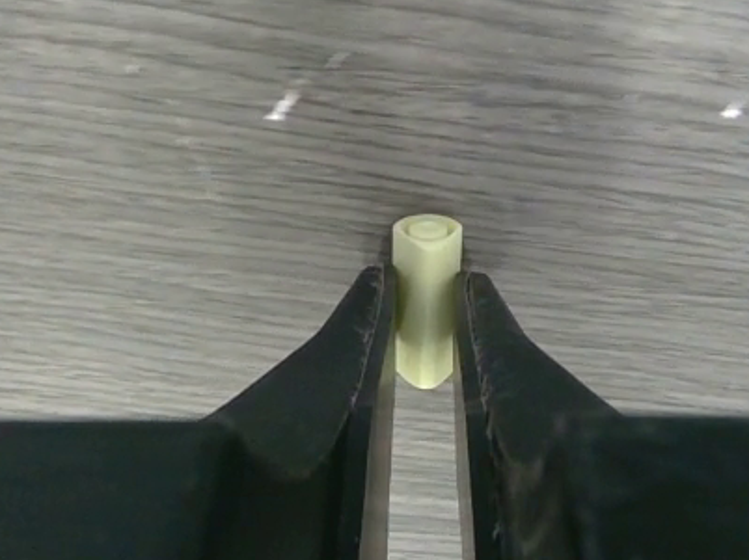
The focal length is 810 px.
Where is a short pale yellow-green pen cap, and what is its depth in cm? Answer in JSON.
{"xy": [423, 231], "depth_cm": 14.1}
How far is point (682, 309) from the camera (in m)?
0.159
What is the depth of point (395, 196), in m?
0.146
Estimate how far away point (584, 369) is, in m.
0.163
